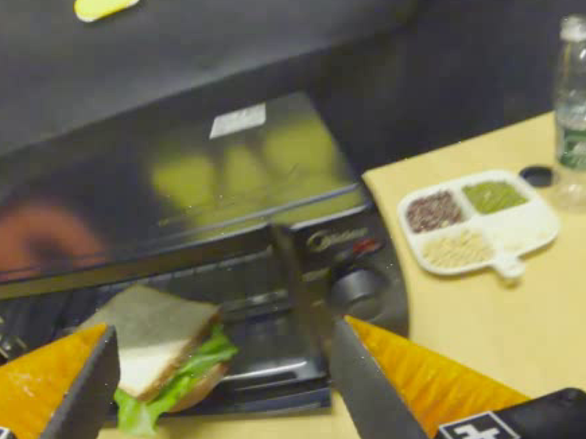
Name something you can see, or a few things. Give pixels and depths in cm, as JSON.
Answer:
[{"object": "sandwich", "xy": [166, 346], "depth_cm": 31.6}, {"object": "oven", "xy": [202, 232], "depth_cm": 24.3}]

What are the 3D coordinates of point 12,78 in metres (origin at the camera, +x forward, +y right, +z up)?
(0.587, -0.469, 0.263)

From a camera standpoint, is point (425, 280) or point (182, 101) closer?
point (425, 280)

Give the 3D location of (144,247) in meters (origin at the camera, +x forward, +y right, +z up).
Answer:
(0.244, -0.085, -0.020)

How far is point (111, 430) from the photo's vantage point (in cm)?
33.8

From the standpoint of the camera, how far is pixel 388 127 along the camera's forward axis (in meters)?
0.68

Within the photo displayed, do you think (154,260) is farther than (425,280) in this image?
No

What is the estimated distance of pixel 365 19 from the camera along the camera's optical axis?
22.95 inches

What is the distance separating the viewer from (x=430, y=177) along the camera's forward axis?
1.912 ft

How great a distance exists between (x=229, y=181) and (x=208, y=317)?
0.443ft

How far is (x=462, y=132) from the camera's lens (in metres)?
0.69

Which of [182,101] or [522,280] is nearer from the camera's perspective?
[522,280]

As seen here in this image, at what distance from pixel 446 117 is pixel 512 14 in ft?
0.77

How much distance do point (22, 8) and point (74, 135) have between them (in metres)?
0.27

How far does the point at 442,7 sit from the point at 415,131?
0.23 m

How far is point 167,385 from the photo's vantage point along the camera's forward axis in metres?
0.30

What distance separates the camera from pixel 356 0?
566 mm

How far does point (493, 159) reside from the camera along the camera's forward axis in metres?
0.57
